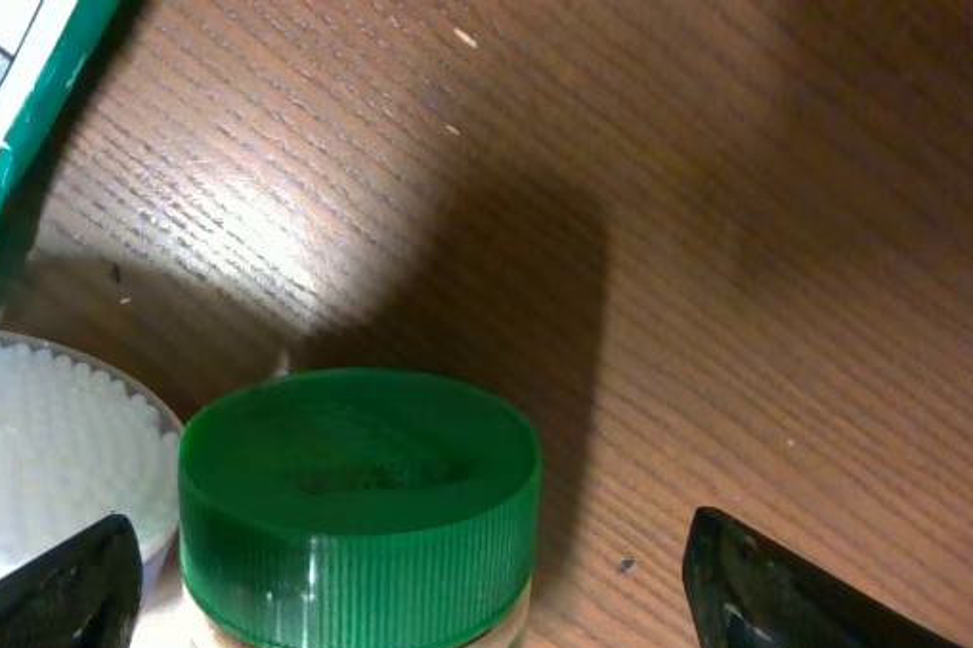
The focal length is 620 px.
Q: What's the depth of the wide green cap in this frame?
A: The depth is 10.3 centimeters.
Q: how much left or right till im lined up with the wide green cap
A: About 0.7 centimeters left.
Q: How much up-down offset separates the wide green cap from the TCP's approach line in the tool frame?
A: 0.9 centimeters up in the tool frame.
